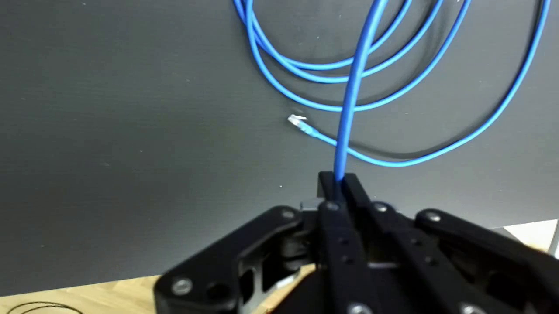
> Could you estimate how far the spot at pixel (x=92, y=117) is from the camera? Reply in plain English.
Maybe 12.8 in.
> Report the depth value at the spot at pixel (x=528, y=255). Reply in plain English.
Roughly 3.9 in.
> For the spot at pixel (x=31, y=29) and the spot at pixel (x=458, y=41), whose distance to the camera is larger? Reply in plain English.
the spot at pixel (x=458, y=41)
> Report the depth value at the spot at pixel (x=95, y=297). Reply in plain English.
Somewhere near 58.4 in.
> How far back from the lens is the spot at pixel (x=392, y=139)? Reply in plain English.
Its depth is about 16.1 in.
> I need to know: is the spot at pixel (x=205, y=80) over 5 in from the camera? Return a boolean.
true
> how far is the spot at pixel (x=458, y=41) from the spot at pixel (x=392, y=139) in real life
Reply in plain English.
It comes to 5.2 in.
